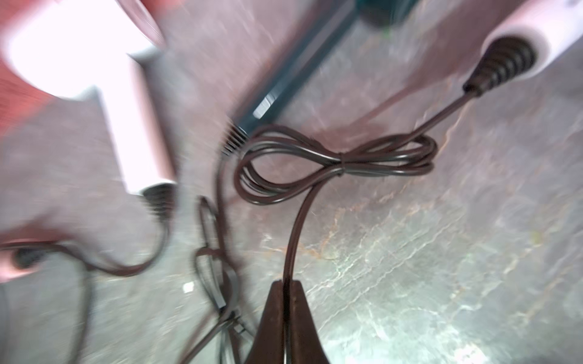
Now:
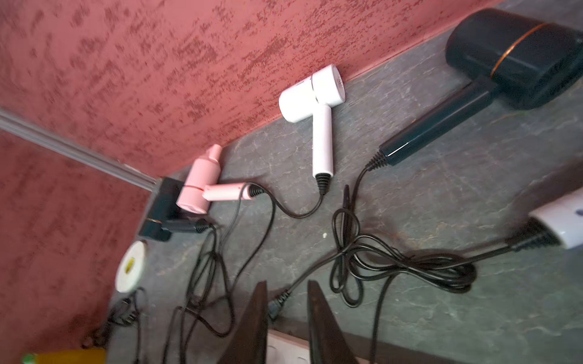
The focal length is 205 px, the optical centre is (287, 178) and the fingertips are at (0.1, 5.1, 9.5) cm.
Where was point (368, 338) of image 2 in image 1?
out of view
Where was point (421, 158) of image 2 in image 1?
[292, 120]
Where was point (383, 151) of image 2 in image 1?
[239, 121]
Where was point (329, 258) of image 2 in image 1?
[210, 332]
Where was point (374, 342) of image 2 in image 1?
out of view
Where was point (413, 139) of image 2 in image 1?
[278, 92]
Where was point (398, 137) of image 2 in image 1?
[256, 93]
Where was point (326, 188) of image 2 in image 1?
[170, 207]
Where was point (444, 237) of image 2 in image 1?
[346, 229]
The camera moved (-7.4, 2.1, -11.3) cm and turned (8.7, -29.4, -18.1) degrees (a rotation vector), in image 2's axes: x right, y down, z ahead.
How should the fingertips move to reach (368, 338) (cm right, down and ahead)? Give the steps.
In image 1: out of view, so can't triangulate
Depth by eye ~ 22.4 cm
Right of the camera ~ 8.9 cm
Down from the camera ~ 16.4 cm
Offset = (right, down, depth) - fingertips = (8.9, 16.4, 22.4) - (0.1, 5.1, 9.5) = (8.8, 11.3, 12.9) cm
Between the fingers? no
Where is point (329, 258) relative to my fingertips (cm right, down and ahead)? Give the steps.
In image 1: (210, 332)
Lens distortion: small
With the camera's turn undone = (210, 332) rotated by (-8.7, 29.4, 18.1) degrees = (266, 348)
Shift in y = 348 - 258 = 90 px
Pixels from centre = 348 - 178 = 170 px
Depth = (focal length * move down - pixels from centre * move ahead) / shift = (205 * 2.1 - 170 * (-11.3)) / 90 = (430.5 - (-1921)) / 90 = 2351.5 / 90 = 26.1 cm
Right of the camera ~ 5.4 cm
Down from the camera ~ 9.6 cm
Offset = (right, down, depth) - fingertips = (5.4, 9.6, 26.1) - (0.1, 5.1, 9.5) = (5.3, 4.5, 16.6) cm
Between the fingers? no
